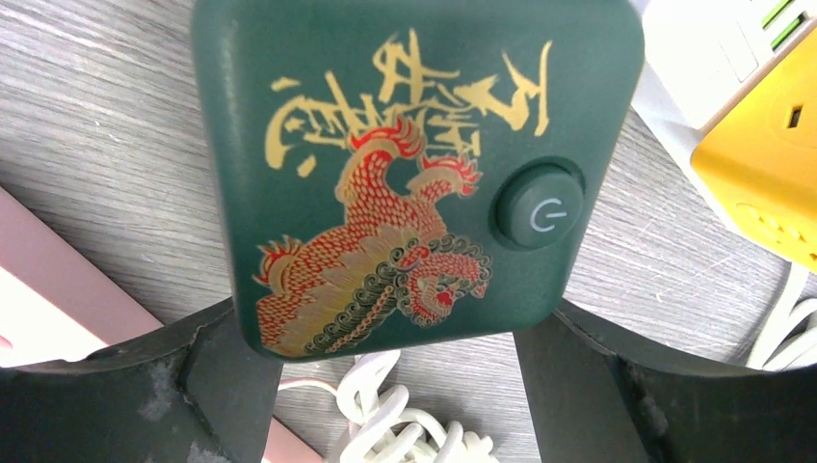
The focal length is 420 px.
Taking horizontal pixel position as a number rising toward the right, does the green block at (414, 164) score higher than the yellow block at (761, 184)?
no
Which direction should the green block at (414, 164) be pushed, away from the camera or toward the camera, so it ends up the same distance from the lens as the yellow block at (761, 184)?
away from the camera
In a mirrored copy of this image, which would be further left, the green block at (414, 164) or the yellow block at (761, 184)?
the yellow block
